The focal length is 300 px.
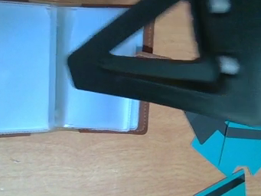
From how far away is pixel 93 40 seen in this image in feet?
0.400

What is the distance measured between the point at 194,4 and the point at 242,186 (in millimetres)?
314

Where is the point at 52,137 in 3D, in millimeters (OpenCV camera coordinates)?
(-66, 33, 247)

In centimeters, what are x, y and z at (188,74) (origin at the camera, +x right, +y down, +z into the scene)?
(2.5, -1.0, 13.5)

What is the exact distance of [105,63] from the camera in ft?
0.418

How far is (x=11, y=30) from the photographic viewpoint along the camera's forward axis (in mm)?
206

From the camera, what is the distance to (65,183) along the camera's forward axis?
0.853 ft

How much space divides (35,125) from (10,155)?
0.115 feet

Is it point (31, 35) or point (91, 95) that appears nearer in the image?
point (31, 35)

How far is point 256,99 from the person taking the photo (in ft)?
0.358

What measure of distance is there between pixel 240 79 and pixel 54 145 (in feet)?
0.591

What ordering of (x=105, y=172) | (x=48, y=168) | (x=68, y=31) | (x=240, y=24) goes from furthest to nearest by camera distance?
(x=105, y=172)
(x=48, y=168)
(x=68, y=31)
(x=240, y=24)

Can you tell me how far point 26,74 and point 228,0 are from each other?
0.157 m

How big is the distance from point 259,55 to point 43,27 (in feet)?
0.522

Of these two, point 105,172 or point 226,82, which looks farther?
point 105,172

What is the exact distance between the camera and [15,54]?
0.210 metres

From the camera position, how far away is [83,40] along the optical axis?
0.234 meters

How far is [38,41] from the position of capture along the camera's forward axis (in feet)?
0.712

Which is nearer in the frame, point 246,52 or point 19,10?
point 246,52

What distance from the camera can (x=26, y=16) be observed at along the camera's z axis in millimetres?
209

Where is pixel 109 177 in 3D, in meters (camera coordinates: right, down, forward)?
(-0.021, 0.076, 0.284)

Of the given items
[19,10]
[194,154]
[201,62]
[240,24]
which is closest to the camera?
[240,24]

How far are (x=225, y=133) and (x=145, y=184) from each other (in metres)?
0.117
